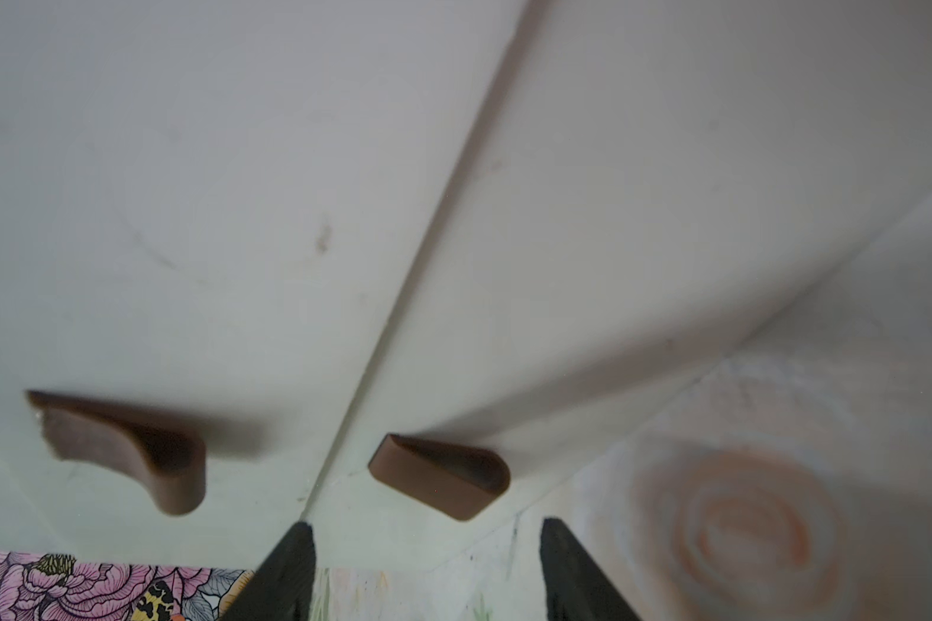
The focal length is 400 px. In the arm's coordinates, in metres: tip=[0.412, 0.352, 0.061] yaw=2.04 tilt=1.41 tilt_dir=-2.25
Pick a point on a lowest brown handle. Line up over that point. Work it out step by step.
Lowest brown handle: at (439, 482)
Where the gripper would land: (427, 536)
Error right in the picture ≈ -0.004 m
Error up in the picture ≈ 0.013 m
Picture right, in the arm's axes = (cos(yaw), sin(yaw)) = (cos(2.04), sin(2.04)) = (-0.452, 0.892)
Picture up, in the arm's axes = (-sin(yaw), cos(yaw)) = (-0.892, -0.452)
Move = error right × picture right + error up × picture up = -0.004 × (-0.452, 0.892) + 0.013 × (-0.892, -0.452) = (-0.010, -0.009) m
Target = tip + move = (0.412, 0.352) + (-0.010, -0.009) = (0.402, 0.343) m
Distance to move = √((-0.010)² + (-0.009)²) = 0.013 m
Already lined up (within 0.02 m)? 0.013 < 0.02, so yes
